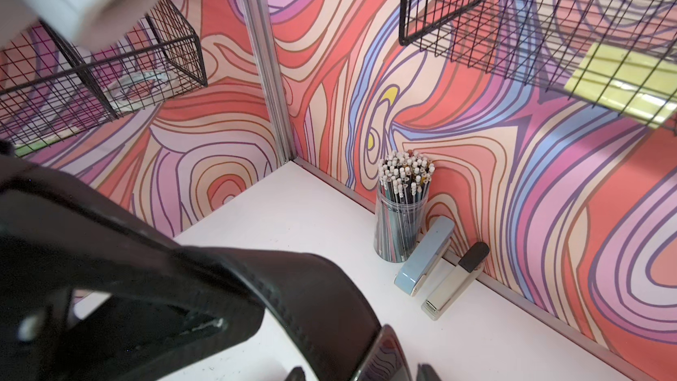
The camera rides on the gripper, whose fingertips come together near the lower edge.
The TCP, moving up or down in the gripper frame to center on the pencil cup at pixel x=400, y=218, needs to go 10.6 centimetres down.
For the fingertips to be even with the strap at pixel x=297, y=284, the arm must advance 1.7 centimetres.
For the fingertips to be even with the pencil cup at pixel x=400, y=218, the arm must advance 34.5 centimetres.
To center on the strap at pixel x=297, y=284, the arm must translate left.
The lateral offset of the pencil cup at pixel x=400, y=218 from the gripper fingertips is 5.6 centimetres to the right.
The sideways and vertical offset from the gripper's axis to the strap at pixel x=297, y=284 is 2.5 centimetres to the left and 2.5 centimetres up.
